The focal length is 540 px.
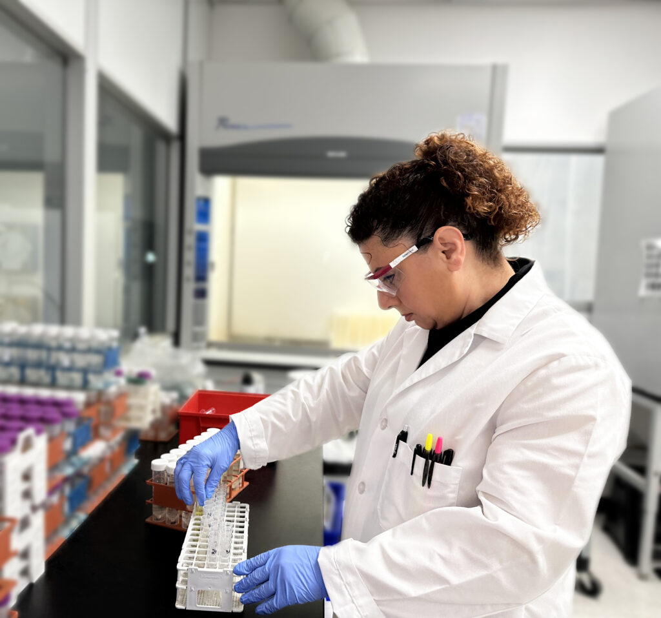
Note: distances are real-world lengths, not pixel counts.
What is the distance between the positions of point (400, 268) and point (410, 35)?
2780mm

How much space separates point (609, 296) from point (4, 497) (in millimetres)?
2860

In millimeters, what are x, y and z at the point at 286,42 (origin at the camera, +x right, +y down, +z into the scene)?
(-262, -1597, 3223)

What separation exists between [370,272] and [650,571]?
2.39m

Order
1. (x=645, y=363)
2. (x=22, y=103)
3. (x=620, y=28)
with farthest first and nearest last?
(x=620, y=28) → (x=645, y=363) → (x=22, y=103)

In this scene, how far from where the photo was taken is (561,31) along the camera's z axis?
3.10m

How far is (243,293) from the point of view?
3.06 m

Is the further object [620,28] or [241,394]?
[620,28]

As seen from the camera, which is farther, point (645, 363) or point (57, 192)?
point (645, 363)

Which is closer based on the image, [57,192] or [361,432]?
[361,432]

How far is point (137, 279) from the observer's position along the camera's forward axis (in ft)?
8.54

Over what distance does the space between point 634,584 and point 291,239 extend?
2334 mm

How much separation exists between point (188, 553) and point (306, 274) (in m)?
2.34

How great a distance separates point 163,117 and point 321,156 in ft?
2.62

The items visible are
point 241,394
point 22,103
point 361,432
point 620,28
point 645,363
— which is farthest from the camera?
point 620,28

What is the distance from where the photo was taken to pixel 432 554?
0.71 meters

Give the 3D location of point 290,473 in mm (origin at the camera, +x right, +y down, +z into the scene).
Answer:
(-88, 359, 1170)

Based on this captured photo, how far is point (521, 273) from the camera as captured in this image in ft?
3.01

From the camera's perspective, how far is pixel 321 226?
3031mm

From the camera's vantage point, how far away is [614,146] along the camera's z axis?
2916 millimetres

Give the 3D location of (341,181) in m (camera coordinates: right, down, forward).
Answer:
(0.06, -0.71, 2.99)

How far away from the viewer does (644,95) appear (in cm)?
263

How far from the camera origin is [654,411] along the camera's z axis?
2.34 m
